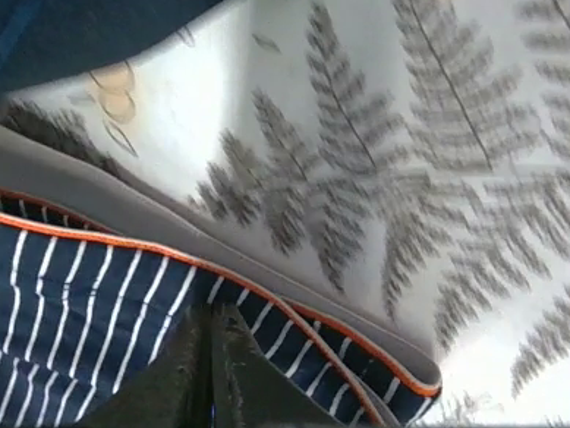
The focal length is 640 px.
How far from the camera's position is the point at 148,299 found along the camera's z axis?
0.147m

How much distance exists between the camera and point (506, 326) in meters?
0.136

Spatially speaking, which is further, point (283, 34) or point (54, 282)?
point (54, 282)

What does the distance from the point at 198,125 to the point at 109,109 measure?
2.2 cm

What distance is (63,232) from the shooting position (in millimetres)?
141

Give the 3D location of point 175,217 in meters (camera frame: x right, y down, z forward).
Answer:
(-0.026, 0.001, 0.149)

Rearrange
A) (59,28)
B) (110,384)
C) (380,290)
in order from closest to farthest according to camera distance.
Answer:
(59,28) → (380,290) → (110,384)

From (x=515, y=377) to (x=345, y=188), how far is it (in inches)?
2.17

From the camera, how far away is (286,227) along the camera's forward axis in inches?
5.59

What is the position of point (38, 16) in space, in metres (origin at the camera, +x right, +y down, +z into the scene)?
(-0.038, -0.030, 0.094)

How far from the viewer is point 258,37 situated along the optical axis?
0.412 ft

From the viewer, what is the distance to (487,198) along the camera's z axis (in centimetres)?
12.6

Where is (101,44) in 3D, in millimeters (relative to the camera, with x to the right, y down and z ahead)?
(-32, -29, 107)

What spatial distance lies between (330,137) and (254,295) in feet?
0.128

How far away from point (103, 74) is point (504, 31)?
0.269ft

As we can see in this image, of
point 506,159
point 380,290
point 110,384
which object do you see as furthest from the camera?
point 110,384

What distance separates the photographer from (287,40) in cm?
12.4

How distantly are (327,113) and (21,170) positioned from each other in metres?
0.075

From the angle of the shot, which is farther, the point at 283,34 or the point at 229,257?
the point at 229,257

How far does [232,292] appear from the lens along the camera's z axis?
0.142 metres

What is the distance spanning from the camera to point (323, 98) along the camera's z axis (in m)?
0.127

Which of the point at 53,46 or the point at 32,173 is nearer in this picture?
the point at 53,46

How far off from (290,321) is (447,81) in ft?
0.195
